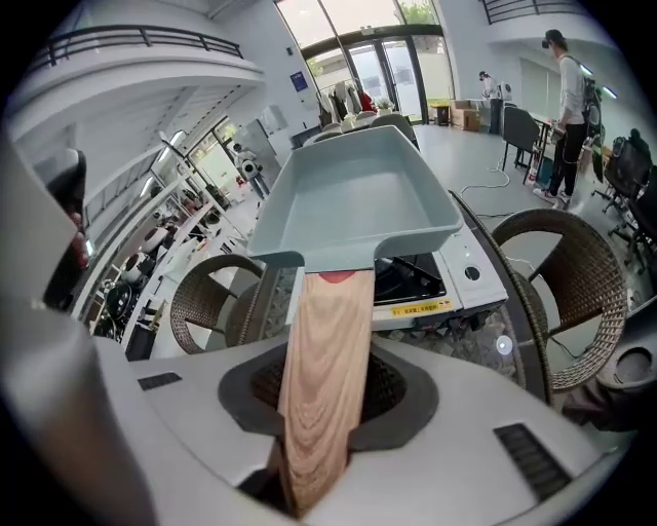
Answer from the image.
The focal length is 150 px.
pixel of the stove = (435, 284)
